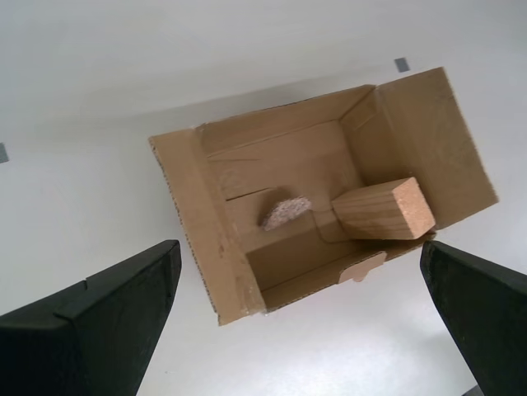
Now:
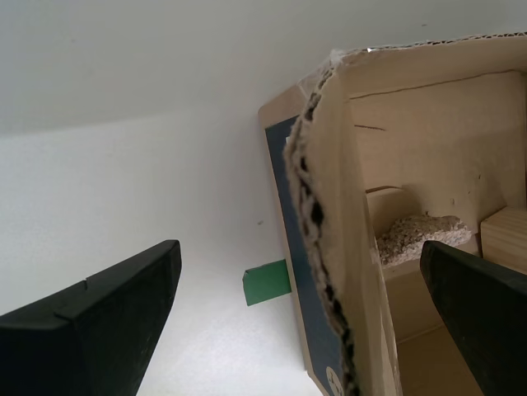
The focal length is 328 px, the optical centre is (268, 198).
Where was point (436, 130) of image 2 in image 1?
[292, 156]
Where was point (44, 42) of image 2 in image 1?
[89, 144]
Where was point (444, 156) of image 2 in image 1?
[299, 168]
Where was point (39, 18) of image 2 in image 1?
[87, 135]
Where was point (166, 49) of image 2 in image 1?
[143, 138]
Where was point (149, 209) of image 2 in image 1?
[140, 213]
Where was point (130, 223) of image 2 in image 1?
[131, 221]
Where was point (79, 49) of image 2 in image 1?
[103, 145]
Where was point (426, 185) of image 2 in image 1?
[291, 185]
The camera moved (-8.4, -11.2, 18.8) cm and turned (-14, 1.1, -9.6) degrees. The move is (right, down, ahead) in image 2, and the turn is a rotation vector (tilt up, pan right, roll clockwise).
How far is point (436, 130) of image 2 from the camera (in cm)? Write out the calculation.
In image 1: (292, 156)
Lens distortion: small
Corrected for the turn = (292, 156) rotated by (14, -1.1, 9.6) degrees = (301, 75)
Shift in x = 301 - 436 = -135 px
Pixels from centre = 301 - 268 = 33 px
Depth = (focal length * move right - pixels from centre * move ahead) / shift = (328 * (-8.4) - 33 * 18.8) / (-135) = (-2755.2 - 620.4) / (-135) = -3375.6 / (-135) = 25.0 cm
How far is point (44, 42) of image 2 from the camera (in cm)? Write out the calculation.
In image 1: (89, 144)
Lens distortion: small
Corrected for the turn = (89, 144) rotated by (14, -1.1, 9.6) degrees = (84, 22)
Shift in x = 84 - 44 = 40 px
Pixels from centre = 84 - 268 = -184 px
Depth = (focal length * move right - pixels from centre * move ahead) / shift = (328 * (-8.4) - (-184) * 18.8) / 40 = (-2755.2 - (-3459.2)) / 40 = 704 / 40 = 17.6 cm
